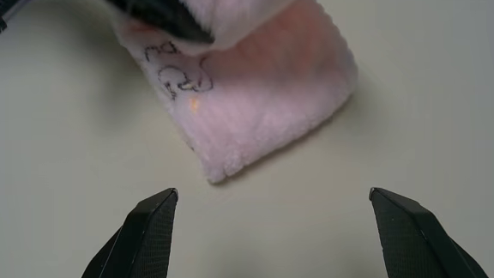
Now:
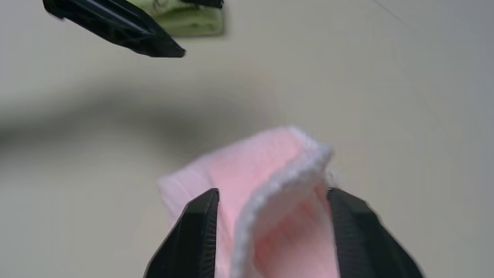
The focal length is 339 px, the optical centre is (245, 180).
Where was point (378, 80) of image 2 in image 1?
out of view
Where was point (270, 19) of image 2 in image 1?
out of view
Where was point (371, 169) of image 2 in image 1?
out of view
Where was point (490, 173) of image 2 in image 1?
[492, 1]
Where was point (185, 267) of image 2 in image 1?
on the gripper
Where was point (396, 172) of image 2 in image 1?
out of view
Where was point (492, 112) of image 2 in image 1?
out of view
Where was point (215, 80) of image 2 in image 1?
out of view
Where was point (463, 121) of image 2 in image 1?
out of view
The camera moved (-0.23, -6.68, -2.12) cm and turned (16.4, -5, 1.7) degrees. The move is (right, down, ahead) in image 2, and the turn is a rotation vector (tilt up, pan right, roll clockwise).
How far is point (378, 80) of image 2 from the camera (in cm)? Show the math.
Match in image 1: out of view, so can't triangulate
Estimated depth: about 37.1 cm
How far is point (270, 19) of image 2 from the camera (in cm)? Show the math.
Match in image 1: out of view, so can't triangulate
Estimated depth: about 42.7 cm
